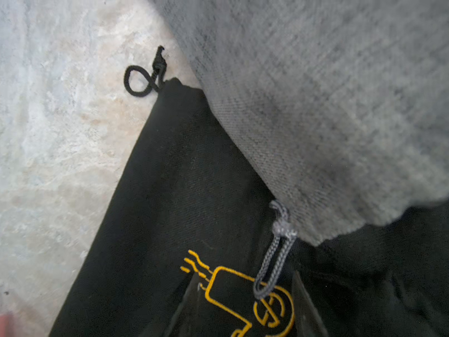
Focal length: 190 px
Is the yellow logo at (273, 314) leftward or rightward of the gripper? Going by the photo, right.
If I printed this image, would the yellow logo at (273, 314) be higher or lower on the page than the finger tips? The yellow logo at (273, 314) is lower in the image.
